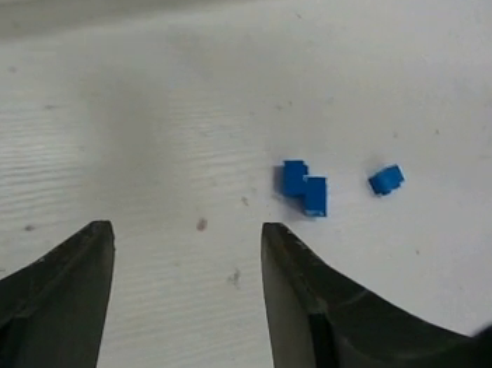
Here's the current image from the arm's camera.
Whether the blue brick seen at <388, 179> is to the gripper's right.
yes

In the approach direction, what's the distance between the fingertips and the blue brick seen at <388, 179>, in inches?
3.5

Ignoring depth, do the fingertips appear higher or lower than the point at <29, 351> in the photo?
higher

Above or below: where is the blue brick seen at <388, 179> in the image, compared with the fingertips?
above

